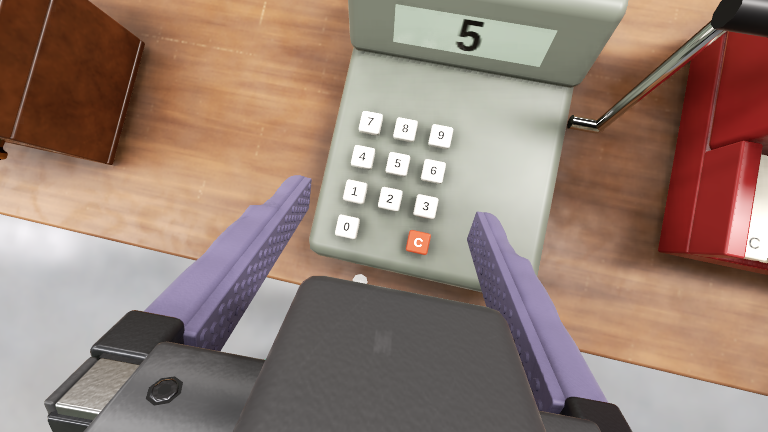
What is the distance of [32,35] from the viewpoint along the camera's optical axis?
271 millimetres

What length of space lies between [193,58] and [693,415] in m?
1.635

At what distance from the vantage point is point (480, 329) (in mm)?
46

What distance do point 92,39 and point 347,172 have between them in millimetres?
273

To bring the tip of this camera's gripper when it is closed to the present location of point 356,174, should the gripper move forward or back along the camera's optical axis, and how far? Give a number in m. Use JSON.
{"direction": "forward", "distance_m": 0.124}

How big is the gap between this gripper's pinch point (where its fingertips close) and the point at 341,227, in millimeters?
118

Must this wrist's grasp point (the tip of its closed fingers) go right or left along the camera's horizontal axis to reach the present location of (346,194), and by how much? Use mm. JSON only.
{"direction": "left", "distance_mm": 35}

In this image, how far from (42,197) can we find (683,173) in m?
0.655

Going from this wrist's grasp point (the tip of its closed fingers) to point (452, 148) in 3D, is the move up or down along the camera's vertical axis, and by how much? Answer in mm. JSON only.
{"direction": "up", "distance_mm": 54}

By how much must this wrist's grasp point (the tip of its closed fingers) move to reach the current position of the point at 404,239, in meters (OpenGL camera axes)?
(0.014, -0.023, -0.117)

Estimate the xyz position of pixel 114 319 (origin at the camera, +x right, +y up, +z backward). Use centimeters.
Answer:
(-99.4, -38.2, -125.1)

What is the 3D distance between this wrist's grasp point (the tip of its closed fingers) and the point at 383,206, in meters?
0.110

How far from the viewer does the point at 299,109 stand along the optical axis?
1.189ft

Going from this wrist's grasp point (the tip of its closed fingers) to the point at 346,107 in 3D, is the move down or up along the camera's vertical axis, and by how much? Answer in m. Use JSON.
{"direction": "up", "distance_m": 0.092}

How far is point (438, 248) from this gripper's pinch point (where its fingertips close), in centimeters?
12.6

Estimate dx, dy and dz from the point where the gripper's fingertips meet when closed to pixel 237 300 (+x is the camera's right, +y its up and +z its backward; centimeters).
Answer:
(-4.4, -2.7, 7.4)

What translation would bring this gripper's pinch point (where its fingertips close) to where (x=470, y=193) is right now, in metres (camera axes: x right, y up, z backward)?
(0.069, 0.016, -0.116)

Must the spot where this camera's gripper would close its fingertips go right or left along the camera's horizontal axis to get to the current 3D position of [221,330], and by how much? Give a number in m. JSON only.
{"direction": "left", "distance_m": 0.046}

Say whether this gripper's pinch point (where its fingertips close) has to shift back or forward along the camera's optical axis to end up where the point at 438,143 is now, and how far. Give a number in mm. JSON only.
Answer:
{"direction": "forward", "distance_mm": 111}

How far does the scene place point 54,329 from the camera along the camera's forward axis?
126.4cm
